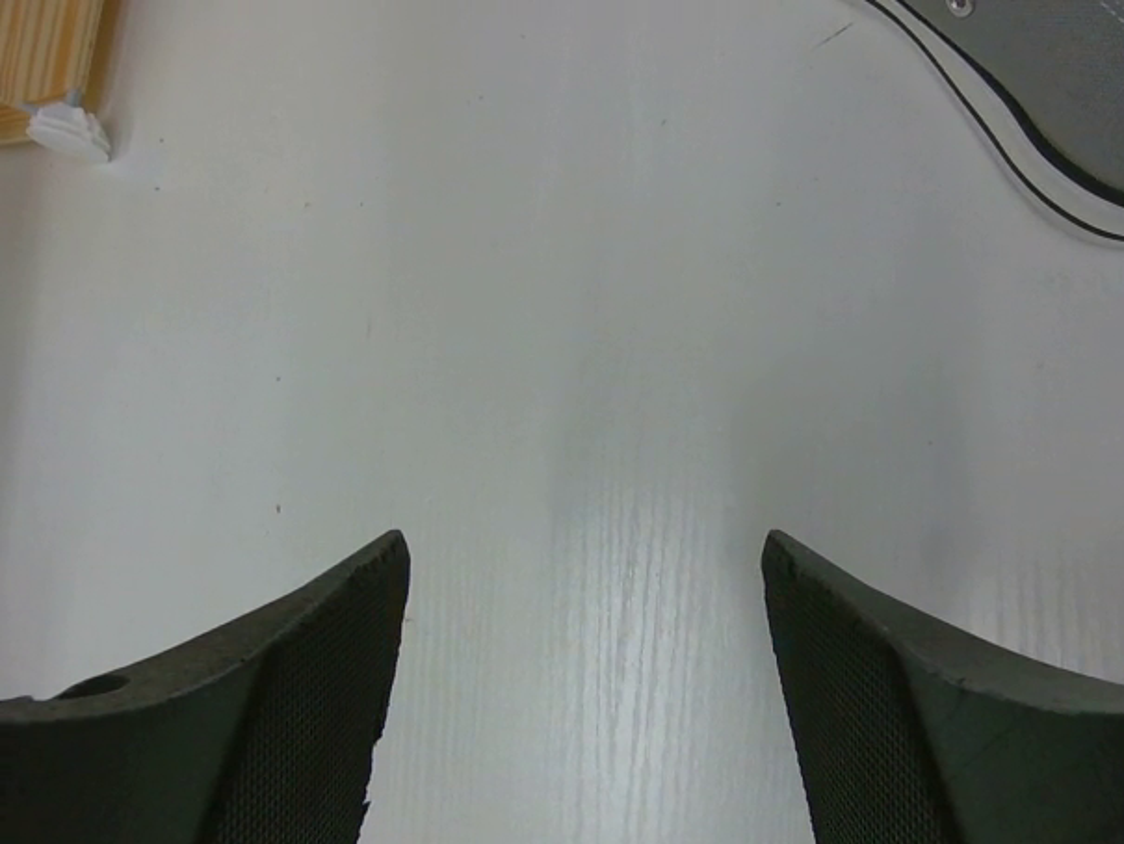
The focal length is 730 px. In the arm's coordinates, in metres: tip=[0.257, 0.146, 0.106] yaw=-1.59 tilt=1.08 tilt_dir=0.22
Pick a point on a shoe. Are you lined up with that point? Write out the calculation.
Shoe: pixel (1071, 84)
Going straight down, the gripper lands at: (705, 556)
Error right in the image ≈ 0.111 m
Error up in the image ≈ 0.125 m
Image right, in the arm's axes = (cos(yaw), sin(yaw)) = (cos(-1.59), sin(-1.59)) = (-0.019, -1.000)
Image up, in the arm's axes = (-sin(yaw), cos(yaw)) = (1.000, -0.019)
Move = error right · image right + error up · image up = 0.111 · (-0.019, -1.000) + 0.125 · (1.000, -0.019) = (0.123, -0.113) m
New position = tip + move = (0.257, 0.146) + (0.123, -0.113) = (0.380, 0.033) m
Length of the move = √(0.123² + (-0.113)²) = 0.167 m
Lined up (within 0.02 m)? 0.167 ≥ 0.02, so no
